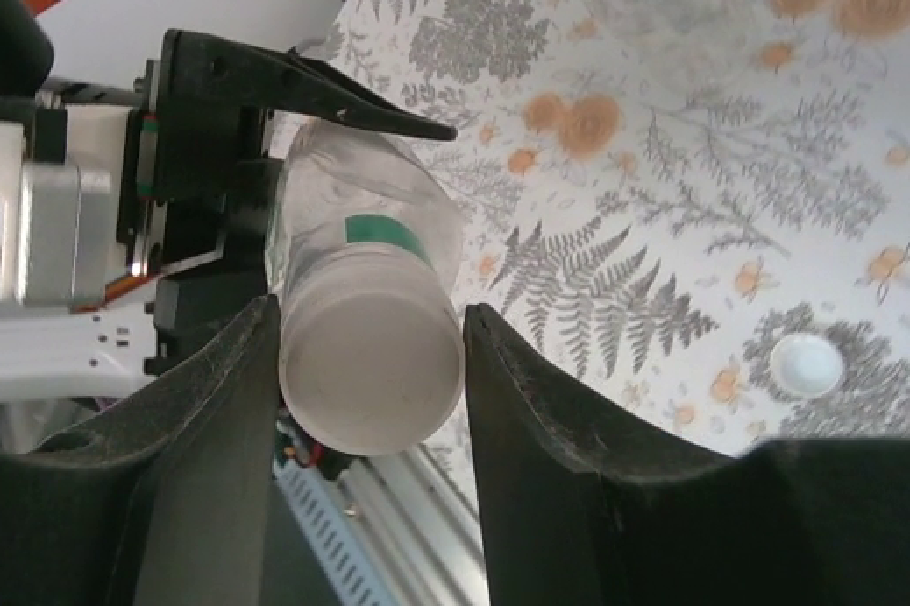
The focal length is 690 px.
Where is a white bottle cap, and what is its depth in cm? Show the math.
Pixel: (807, 363)
Opposite edges: (807, 333), (807, 396)
Apparent span = 396 - 333 = 63 px
Physical span ≈ 3.1 cm
Distance from the camera = focal length · physical span / apparent span = 690 · 3.1 / 63 = 34.0 cm
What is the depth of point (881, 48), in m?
0.36
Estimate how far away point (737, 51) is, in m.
0.41
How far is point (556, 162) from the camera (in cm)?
48.6
